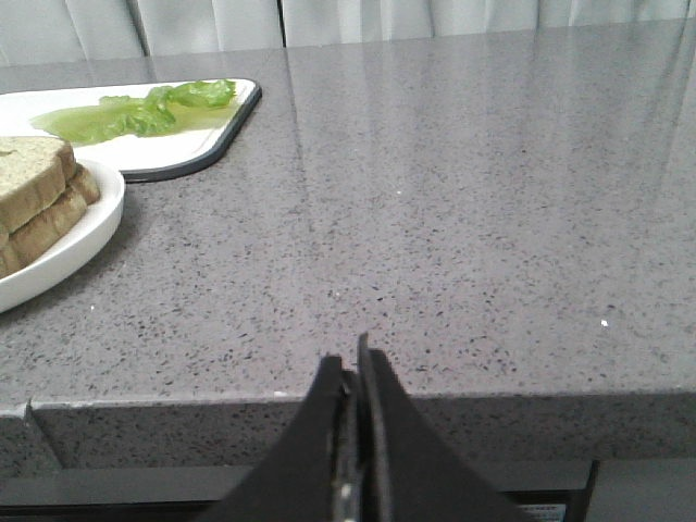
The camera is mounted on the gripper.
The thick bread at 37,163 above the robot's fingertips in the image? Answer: Yes.
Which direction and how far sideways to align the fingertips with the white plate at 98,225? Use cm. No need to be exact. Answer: Approximately 13 cm left.
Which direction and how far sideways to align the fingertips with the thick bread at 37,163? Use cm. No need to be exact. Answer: Approximately 18 cm left.
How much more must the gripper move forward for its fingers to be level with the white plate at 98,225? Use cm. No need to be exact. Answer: Roughly 16 cm ahead of the tips.
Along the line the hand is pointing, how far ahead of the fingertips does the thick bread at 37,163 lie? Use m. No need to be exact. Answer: About 0.20 m.
